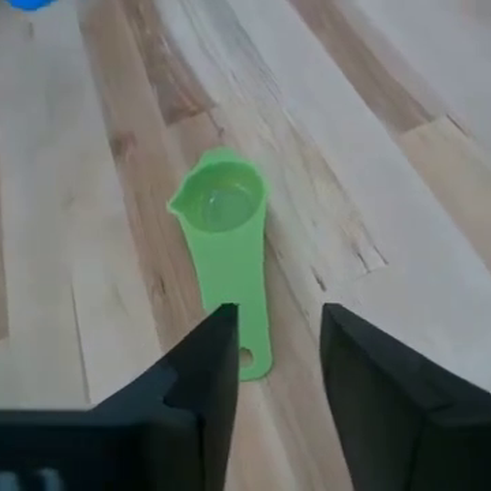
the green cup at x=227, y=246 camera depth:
24.0 cm.
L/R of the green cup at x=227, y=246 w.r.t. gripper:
Left.
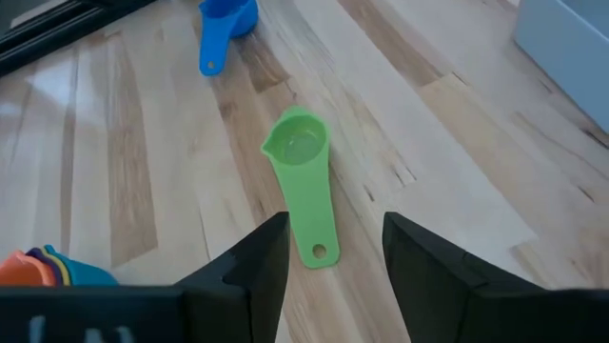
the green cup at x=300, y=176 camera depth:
24.0 cm.
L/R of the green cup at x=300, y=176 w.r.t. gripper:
Left.
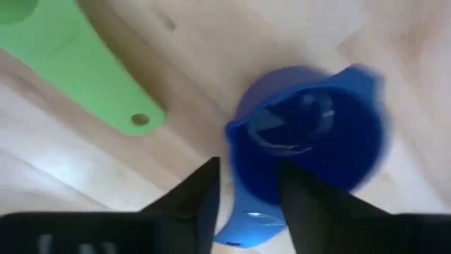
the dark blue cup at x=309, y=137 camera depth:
13.3 cm.
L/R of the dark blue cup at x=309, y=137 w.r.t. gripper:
Right.
